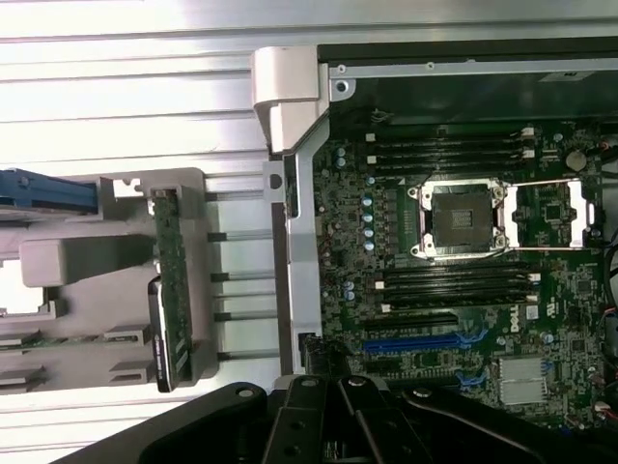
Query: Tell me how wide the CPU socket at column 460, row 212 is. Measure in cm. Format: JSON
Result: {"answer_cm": 8}
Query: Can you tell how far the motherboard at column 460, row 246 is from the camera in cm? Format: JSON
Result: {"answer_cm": 36}
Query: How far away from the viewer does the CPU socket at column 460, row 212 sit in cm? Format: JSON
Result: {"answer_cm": 36}
